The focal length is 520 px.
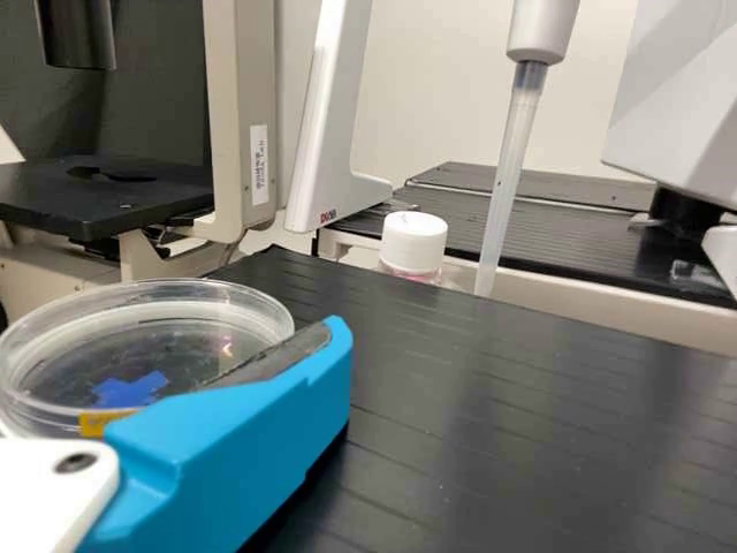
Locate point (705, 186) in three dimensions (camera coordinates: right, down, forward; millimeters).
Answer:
(220, -58, 340)

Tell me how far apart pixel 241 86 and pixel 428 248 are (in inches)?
5.45

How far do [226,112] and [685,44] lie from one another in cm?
32.4

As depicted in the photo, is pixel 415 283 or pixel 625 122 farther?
pixel 625 122

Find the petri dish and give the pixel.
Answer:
(189, 327)

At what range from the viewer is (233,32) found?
27.7 cm

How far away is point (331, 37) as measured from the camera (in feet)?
1.06

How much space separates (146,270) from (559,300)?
253mm

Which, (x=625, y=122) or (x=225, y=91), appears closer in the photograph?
(x=225, y=91)

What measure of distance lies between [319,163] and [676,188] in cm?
25.2

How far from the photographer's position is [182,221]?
1.059 ft

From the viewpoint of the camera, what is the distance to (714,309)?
0.29 meters

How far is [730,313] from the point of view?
283mm

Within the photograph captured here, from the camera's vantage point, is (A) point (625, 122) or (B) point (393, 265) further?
(A) point (625, 122)

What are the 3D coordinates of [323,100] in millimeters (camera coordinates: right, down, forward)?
(-29, -110, 328)

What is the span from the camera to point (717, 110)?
0.33 meters

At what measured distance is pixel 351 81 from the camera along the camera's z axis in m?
0.35

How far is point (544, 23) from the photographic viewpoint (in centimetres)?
25.7
